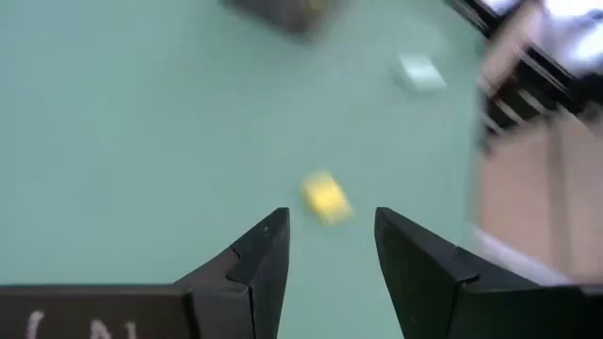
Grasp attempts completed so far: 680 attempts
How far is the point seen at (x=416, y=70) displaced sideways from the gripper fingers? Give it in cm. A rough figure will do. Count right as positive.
14
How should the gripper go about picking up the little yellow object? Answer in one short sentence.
Center the open fingers around it, lower them, and close gently on its sides.
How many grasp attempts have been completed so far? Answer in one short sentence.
So far, 680 attempts have been completed.
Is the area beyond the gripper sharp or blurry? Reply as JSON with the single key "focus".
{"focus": "blurry"}
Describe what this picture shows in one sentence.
Two dark gripper fingers reach over a pale green surface with a small yellow object between them, a small whitish object farther back, and other blurry things around the edges.
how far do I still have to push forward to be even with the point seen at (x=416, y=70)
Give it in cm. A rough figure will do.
33
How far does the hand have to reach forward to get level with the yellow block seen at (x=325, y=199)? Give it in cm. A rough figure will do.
15
